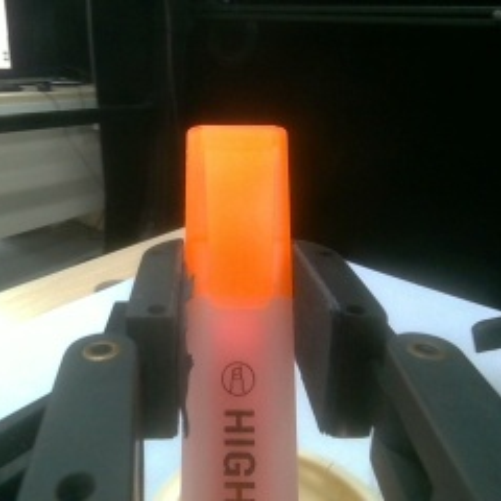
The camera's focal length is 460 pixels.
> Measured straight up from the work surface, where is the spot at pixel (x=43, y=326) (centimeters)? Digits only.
0.0
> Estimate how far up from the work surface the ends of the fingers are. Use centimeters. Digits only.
21.2
